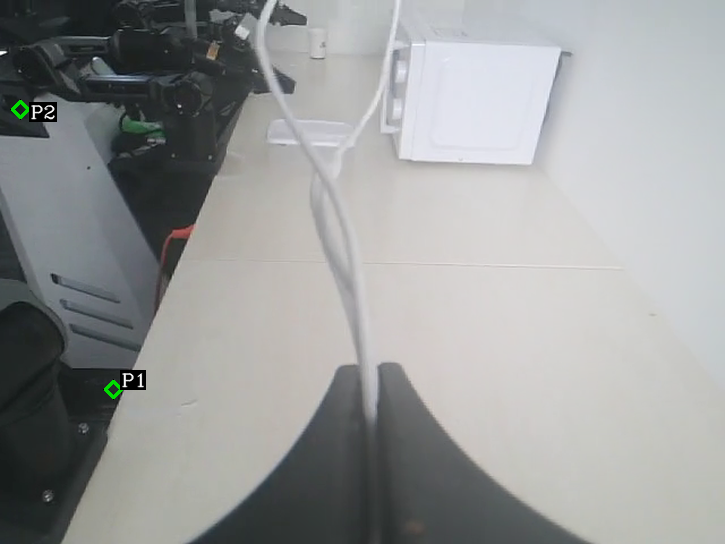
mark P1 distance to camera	1.45 m
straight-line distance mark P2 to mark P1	0.71 m
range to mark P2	1.20 m
